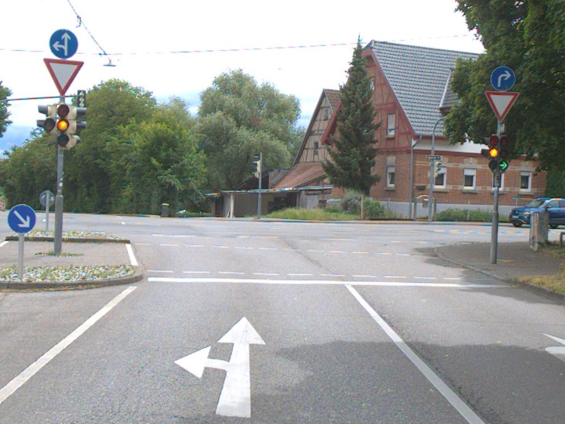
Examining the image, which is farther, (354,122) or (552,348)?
(354,122)

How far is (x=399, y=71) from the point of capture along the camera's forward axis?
185 ft

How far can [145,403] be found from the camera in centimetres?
658

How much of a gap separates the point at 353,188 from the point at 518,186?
35.2 ft

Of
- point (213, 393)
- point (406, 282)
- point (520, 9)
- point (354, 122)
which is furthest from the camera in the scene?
point (354, 122)

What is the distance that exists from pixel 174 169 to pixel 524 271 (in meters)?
48.7

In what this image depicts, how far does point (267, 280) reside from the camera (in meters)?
15.6

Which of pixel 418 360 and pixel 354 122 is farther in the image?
pixel 354 122

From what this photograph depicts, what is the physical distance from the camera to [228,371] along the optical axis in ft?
25.5

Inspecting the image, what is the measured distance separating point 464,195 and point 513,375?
47.5 meters

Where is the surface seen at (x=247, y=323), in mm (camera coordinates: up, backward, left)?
(-1230, -10606, 409)

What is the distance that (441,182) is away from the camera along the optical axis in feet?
179

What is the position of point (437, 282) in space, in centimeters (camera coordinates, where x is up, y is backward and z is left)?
(-126, -1718, -290)

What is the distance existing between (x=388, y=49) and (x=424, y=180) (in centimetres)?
902

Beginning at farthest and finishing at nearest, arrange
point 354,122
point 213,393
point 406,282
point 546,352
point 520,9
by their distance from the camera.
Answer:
1. point 354,122
2. point 520,9
3. point 406,282
4. point 546,352
5. point 213,393

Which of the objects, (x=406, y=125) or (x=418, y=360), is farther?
(x=406, y=125)

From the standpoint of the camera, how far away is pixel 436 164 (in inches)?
1944

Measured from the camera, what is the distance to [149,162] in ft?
223

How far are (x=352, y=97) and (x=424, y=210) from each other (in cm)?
757

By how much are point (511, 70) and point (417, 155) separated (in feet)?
86.0

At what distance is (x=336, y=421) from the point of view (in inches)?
246

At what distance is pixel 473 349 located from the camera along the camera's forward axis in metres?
9.54

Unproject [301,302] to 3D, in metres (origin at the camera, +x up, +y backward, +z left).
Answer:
(-1.22, -12.88, -0.26)
